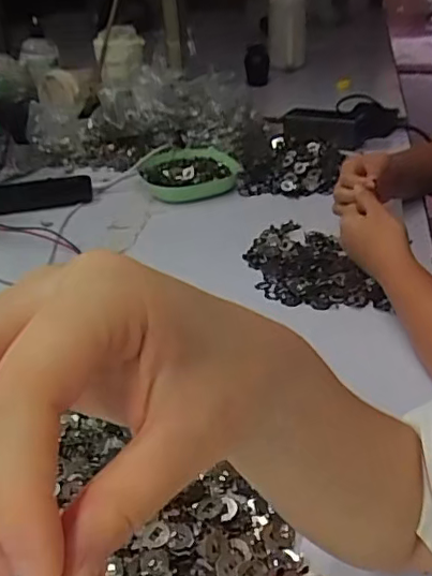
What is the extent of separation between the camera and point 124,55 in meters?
1.137

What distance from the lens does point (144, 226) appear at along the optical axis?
2.621 feet

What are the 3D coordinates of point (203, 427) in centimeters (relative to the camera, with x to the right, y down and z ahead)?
(-0.3, 3.5, 14.6)

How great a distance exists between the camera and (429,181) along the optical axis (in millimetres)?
813

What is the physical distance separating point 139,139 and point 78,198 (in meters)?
0.221

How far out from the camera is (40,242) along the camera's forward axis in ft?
2.554

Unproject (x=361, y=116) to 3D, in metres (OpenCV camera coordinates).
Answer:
(0.254, -0.297, 1.065)

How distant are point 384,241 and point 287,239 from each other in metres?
0.163

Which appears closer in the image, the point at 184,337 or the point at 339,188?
the point at 184,337

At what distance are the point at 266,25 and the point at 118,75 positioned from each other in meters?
0.929

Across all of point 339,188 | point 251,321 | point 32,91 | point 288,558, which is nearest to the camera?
point 251,321

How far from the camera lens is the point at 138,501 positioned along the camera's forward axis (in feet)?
0.436

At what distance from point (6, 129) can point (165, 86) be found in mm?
291

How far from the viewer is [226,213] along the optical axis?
2.808 ft

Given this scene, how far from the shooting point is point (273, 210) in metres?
0.856

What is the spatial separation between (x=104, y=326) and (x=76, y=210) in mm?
753

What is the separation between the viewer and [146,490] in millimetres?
134

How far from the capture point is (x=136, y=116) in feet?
3.397

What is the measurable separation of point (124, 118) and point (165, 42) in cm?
27.8

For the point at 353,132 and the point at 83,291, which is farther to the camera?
the point at 353,132

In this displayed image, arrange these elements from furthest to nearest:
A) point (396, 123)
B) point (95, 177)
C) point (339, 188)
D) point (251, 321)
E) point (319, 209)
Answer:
point (396, 123) > point (95, 177) > point (319, 209) > point (339, 188) > point (251, 321)

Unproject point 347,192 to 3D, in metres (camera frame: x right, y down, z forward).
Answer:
(0.148, -0.106, 0.676)

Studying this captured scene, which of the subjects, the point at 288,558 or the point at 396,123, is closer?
the point at 288,558
